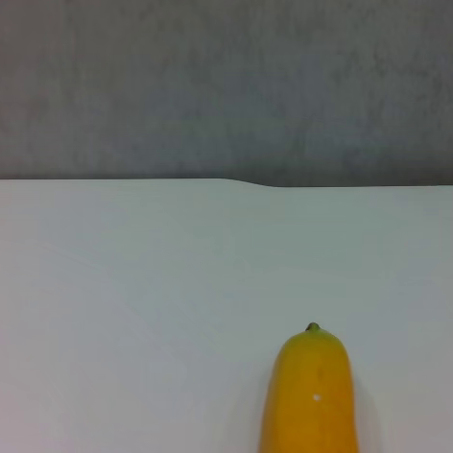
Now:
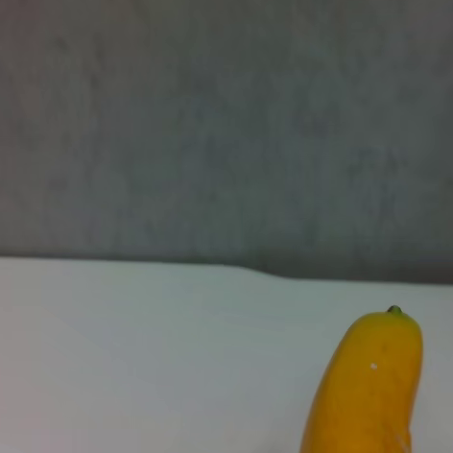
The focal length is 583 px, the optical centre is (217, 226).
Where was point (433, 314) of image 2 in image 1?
[422, 212]
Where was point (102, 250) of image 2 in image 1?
[89, 168]
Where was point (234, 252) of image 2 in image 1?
[223, 165]
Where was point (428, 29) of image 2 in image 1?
out of view
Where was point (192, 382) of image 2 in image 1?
[185, 284]
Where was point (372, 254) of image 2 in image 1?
[361, 160]
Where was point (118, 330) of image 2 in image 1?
[110, 241]
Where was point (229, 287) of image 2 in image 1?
[219, 198]
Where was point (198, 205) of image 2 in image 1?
[183, 117]
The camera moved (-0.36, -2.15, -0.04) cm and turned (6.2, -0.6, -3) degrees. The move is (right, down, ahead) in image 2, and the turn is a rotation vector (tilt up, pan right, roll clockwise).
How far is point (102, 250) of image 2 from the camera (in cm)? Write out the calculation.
Match in image 1: (89, 168)
Lens distortion: small
Corrected for the turn = (89, 168) rotated by (-6.2, 0.6, 3) degrees = (98, 225)
Parallax in y = 225 - 250 = -25 px
Pixels from centre = 225 - 226 = -1 px
Depth = (focal length * move down - pixels from centre * move ahead) / parallax = (583 * (-2.15) - (-1) * (-0.04)) / (-25) = (-1253.45 - 0.04) / (-25) = -1253.49 / (-25) = 50.1 cm
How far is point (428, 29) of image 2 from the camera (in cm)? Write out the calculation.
Match in image 1: out of view, so can't triangulate
Depth by eye ≈ 48.1 cm
